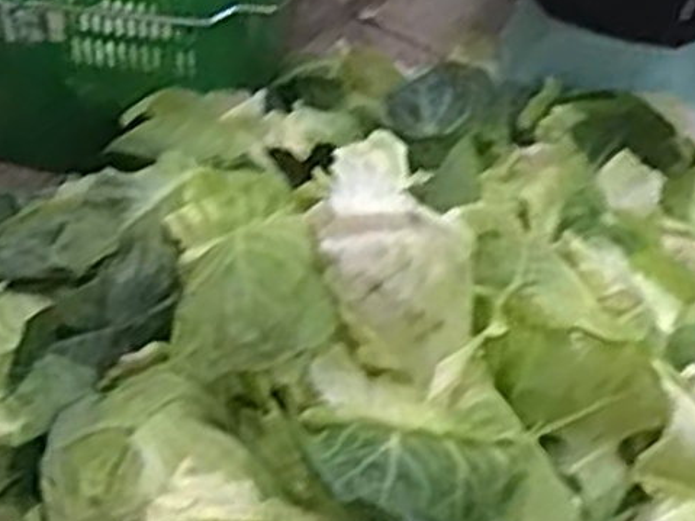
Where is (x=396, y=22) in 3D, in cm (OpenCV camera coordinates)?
(6.4, -31.1, 141.1)

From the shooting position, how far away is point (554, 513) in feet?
2.01

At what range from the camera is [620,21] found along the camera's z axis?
1.04 metres

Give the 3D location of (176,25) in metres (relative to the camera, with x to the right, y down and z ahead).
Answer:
(-0.158, -0.216, 0.982)

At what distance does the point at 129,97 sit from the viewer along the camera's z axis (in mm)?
1058

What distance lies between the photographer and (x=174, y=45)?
100.2 centimetres

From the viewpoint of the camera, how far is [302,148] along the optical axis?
3.025ft

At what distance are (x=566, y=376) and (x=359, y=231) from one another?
0.15 m

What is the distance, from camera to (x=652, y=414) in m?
0.68

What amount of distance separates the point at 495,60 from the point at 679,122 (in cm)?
23.9

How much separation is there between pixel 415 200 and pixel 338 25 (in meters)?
0.80

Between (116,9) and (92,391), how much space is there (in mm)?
418

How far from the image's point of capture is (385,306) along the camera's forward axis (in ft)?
2.06

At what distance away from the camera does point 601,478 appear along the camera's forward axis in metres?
0.68

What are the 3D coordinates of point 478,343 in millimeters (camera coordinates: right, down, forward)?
(74, 46, 654)

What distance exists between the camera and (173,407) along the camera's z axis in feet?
2.09

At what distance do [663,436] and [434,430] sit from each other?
0.17m

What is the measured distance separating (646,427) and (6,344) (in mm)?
429
